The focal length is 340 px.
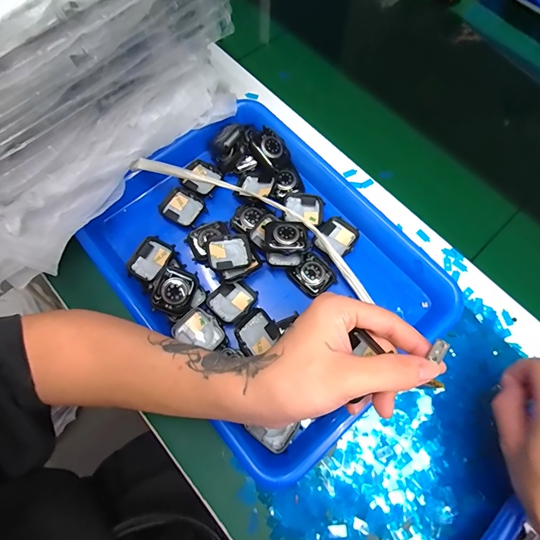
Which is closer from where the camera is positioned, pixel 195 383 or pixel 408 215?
pixel 195 383

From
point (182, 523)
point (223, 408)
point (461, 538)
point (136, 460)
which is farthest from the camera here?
point (136, 460)

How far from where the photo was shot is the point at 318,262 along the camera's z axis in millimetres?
340

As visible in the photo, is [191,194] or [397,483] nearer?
[397,483]

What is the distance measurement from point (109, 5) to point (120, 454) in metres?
0.52

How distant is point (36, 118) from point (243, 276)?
0.20m

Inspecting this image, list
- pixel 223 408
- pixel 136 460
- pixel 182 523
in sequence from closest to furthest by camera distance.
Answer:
pixel 223 408
pixel 182 523
pixel 136 460

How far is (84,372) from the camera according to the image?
251 millimetres

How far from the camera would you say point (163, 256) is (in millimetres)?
342

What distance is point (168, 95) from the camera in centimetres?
32.9

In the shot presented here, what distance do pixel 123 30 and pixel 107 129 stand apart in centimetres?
8.6

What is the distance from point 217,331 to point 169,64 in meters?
0.24

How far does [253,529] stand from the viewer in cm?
27.9

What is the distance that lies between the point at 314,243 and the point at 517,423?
0.727 feet

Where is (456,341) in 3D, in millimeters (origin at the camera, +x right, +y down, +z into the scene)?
(181, 69, 327)

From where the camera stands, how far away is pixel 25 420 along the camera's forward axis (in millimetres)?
272

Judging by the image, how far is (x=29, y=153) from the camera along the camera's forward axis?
0.26m

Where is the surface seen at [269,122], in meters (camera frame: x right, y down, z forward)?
(-0.001, -0.172, 0.394)

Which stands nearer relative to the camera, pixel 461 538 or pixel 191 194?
pixel 461 538

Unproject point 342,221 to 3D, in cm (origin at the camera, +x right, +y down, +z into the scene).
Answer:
(7.7, -5.1, 35.7)

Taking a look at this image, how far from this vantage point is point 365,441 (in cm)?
29.8

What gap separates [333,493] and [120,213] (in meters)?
0.34

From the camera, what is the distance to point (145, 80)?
0.30 metres
